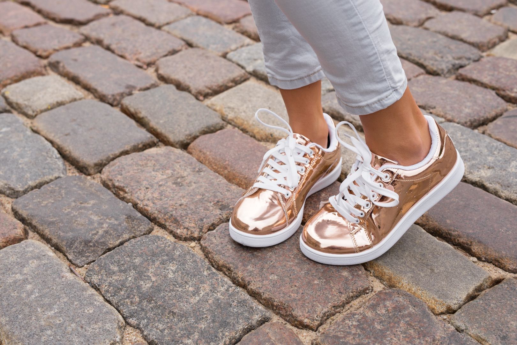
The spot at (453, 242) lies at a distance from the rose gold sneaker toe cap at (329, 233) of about 7.2 inches.
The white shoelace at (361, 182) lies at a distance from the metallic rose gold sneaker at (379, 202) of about 1.4 inches.
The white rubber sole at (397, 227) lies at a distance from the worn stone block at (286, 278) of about 6.3 inches.
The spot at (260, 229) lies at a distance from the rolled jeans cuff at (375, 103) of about 9.1 inches.
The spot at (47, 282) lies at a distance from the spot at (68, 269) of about 1.3 inches.
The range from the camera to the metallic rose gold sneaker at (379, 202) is 38.4 inches.
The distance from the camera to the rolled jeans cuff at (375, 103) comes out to 35.4 inches.
